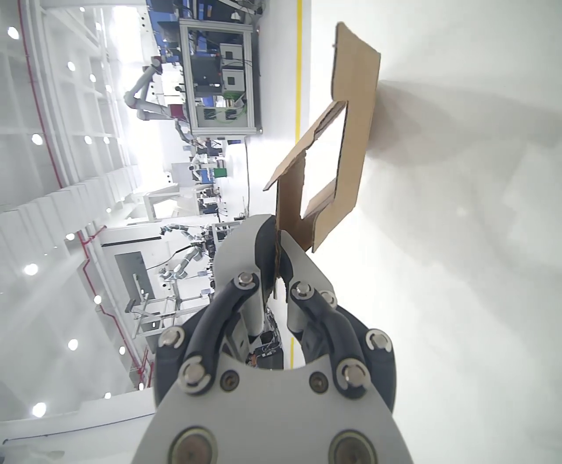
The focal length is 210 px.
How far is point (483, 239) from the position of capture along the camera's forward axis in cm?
15.4

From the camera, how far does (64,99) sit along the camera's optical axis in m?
8.224

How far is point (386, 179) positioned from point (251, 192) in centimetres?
376.4

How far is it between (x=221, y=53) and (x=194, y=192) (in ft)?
29.652

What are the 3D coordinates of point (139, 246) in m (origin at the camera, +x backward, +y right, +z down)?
(-10.582, -6.900, 0.579)

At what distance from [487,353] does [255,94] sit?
338.5 cm

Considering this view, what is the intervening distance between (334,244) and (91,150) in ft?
45.395

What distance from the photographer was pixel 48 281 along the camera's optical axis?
813.7cm

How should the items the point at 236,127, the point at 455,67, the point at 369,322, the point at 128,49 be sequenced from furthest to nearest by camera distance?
the point at 128,49 → the point at 236,127 → the point at 369,322 → the point at 455,67

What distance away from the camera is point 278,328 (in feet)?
12.215

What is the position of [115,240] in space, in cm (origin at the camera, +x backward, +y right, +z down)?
(-1039.4, -809.5, 28.3)

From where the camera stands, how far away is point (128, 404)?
238.26 inches

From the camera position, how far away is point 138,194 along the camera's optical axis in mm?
10983

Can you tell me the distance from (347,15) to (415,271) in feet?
1.053

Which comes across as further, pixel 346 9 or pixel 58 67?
pixel 58 67

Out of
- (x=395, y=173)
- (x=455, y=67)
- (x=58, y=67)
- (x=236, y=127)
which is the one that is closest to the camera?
(x=455, y=67)

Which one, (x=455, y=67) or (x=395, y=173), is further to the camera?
(x=395, y=173)

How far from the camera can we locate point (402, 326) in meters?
0.242

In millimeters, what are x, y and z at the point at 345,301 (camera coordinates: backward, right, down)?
(-352, 120, 112)

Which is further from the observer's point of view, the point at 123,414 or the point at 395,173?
the point at 123,414

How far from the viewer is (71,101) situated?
27.907 feet

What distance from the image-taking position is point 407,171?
20.9 centimetres

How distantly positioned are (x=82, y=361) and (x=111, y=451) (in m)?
6.013
